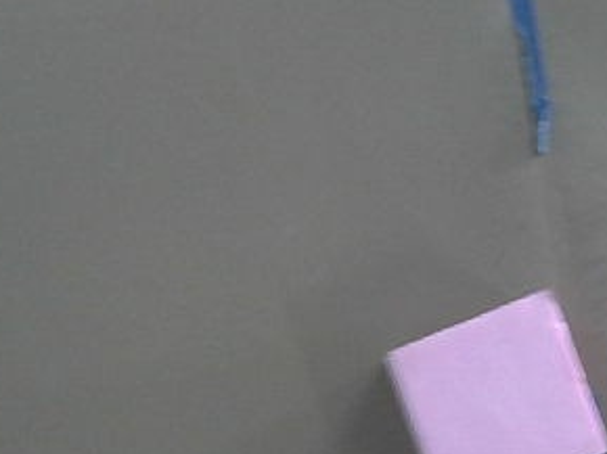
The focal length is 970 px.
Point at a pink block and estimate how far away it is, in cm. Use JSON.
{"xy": [495, 396], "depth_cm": 33.6}
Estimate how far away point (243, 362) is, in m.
0.387
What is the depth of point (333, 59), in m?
0.404
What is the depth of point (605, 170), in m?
0.410
